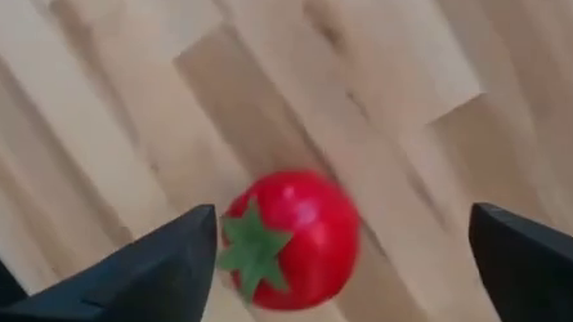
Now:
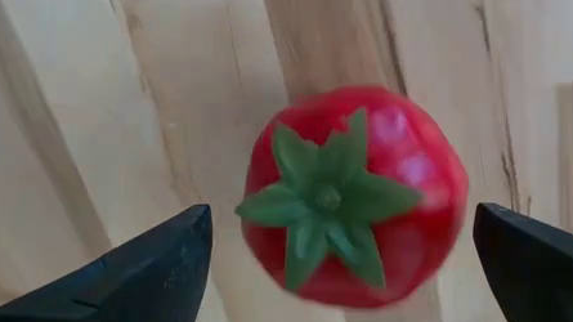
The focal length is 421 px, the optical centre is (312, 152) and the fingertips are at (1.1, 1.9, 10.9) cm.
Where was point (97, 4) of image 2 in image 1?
[132, 163]
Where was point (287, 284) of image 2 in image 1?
[248, 300]
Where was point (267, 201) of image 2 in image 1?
[225, 256]
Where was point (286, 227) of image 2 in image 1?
[239, 268]
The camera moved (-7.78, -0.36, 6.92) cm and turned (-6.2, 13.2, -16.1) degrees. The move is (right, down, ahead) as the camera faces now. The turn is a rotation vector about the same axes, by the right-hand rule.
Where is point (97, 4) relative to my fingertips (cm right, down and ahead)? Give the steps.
Same point in image 1: (132, 163)
Lens distortion: small
Without the rotation = (132, 163) rotated by (6.2, -13.2, 16.1) degrees = (12, 43)
Disparity in x = 12 - 97 = -85 px
Pixels from centre = 12 - 312 = -300 px
Depth = (focal length × move right - pixels from centre × move ahead) / disparity = (421 × (-7.78) - (-300) × 6.92) / (-85) = (-3275.38 - (-2076)) / (-85) = -1199.38 / (-85) = 14.1 cm
Right of the camera = (x - centre x) × depth / focal length = (97 - 312) × 14.1 / 421 = -7.2 cm
Down from the camera = (y - centre y) × depth / focal length = (4 - 152) × 14.1 / 421 = -5.0 cm
Offset = (right, down, depth) - fingertips = (-7.2, -5.0, 14.1) - (1.1, 1.9, 10.9) = (-8.3, -6.9, 3.2) cm
Between the fingers? no
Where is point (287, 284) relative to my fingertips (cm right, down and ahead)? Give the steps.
Same point in image 1: (248, 300)
Lens distortion: small
Without the rotation = (248, 300) rotated by (6.2, -13.2, 16.1) degrees = (113, 222)
Disparity in x = 113 - 287 = -174 px
Pixels from centre = 113 - 312 = -199 px
Depth = (focal length × move right - pixels from centre × move ahead) / disparity = (421 × (-7.78) - (-199) × 6.92) / (-174) = (-3275.38 - (-1377.08)) / (-174) = -1898.3 / (-174) = 10.9 cm
Right of the camera = (x - centre x) × depth / focal length = (287 - 312) × 10.9 / 421 = -0.6 cm
Down from the camera = (y - centre y) × depth / focal length = (284 - 152) × 10.9 / 421 = 3.4 cm
Offset = (right, down, depth) - fingertips = (-0.6, 3.4, 10.9) - (1.1, 1.9, 10.9) = (-1.7, 1.5, 0.0) cm
Between the fingers? maybe
